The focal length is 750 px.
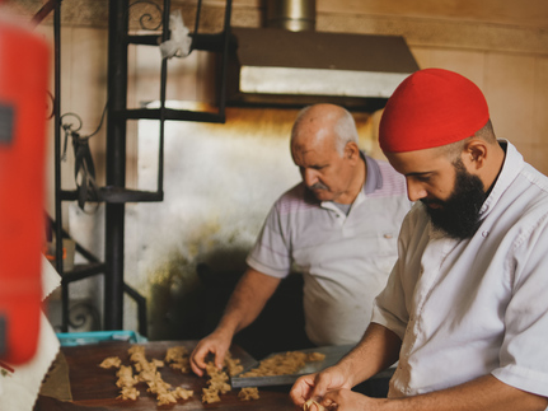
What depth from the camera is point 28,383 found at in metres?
1.11

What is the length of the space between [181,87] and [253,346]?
1.45 metres

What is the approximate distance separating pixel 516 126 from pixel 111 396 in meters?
3.22

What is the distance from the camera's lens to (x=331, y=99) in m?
4.10

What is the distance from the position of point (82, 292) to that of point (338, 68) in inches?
72.1

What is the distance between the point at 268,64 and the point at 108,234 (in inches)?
45.2

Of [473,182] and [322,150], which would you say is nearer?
[473,182]

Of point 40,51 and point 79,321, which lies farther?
point 79,321

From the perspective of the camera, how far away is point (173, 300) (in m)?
4.21

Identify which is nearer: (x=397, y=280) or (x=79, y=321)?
(x=397, y=280)

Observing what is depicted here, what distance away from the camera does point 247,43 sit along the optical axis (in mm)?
3707

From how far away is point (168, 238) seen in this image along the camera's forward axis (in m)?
4.19

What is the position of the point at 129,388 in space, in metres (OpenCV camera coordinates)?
(-0.43, 0.54, 2.22)

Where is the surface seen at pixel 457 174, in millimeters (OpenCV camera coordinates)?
(425, -71, 1717)

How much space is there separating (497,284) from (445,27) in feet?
10.1

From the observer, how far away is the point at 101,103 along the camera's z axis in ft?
13.3

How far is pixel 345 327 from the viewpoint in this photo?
3.03 m

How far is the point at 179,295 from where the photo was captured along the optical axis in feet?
13.8

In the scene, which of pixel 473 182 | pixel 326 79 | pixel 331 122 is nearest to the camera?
pixel 473 182

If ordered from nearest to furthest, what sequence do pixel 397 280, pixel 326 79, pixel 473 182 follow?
1. pixel 473 182
2. pixel 397 280
3. pixel 326 79

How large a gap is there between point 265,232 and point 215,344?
672 mm

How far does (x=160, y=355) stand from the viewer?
275 cm

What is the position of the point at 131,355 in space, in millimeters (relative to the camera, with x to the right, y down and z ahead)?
(-497, 526, 2631)
